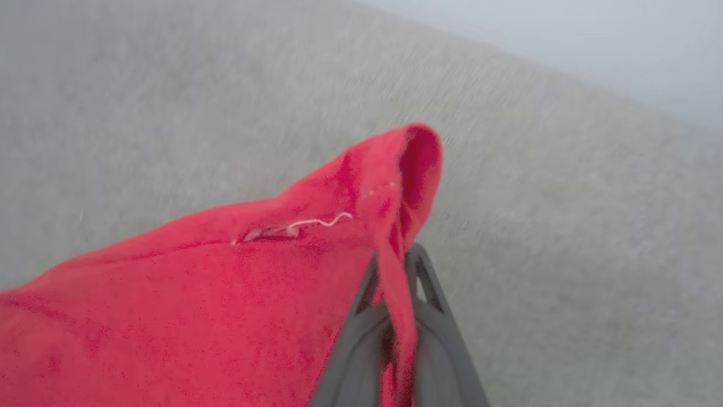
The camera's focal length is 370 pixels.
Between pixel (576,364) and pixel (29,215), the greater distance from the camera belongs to pixel (29,215).
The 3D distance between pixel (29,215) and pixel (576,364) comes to 12.2 inches.
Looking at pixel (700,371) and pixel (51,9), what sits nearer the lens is pixel (700,371).
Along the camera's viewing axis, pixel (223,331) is 6.8 inches out.
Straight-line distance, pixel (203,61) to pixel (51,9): 6.6 inches.
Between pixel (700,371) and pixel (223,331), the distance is 8.4 inches.
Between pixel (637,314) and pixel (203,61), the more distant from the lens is pixel (203,61).
